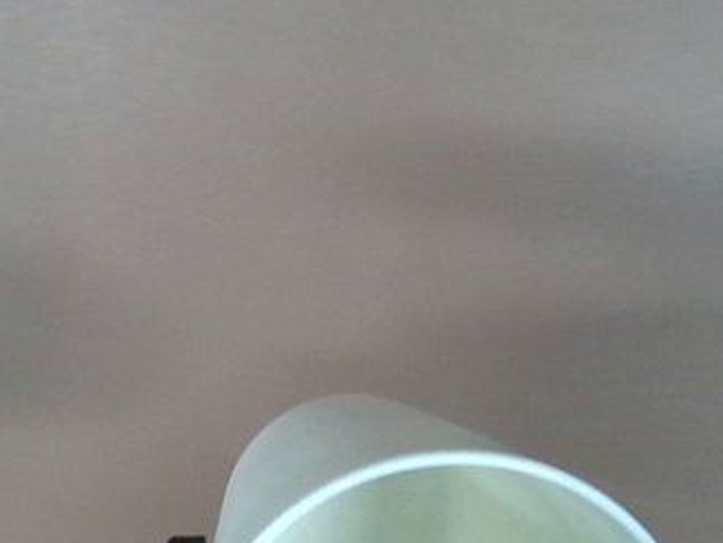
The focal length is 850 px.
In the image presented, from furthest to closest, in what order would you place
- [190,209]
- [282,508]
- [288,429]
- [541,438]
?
[541,438] > [190,209] > [288,429] > [282,508]

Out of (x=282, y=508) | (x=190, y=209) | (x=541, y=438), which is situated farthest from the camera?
(x=541, y=438)

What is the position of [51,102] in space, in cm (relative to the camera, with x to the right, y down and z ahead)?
(-12.1, -6.6, 32.2)

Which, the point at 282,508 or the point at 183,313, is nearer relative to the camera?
the point at 282,508

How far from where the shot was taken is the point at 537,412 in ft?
1.202

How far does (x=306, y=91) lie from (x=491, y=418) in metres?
0.156

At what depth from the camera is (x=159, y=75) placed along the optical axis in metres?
0.324

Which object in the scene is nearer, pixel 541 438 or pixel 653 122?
pixel 653 122

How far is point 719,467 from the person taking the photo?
37.9 cm

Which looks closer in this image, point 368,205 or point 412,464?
point 412,464

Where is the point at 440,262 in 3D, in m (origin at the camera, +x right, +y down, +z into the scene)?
(0.031, -0.003, 0.349)

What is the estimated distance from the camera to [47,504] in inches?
14.04

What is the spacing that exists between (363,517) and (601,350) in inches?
6.63

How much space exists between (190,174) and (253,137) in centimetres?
2.9

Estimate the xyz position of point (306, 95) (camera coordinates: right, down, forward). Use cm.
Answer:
(-2.2, -6.8, 33.1)

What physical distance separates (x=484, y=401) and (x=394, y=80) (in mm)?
137

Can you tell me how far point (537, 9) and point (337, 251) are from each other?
118 mm

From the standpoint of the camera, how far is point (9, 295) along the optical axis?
0.336 meters

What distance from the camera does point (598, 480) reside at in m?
0.376

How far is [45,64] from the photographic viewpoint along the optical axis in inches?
12.55

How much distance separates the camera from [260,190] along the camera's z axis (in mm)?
337

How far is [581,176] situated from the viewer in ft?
1.138

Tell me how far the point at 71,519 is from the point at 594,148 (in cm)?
26.8
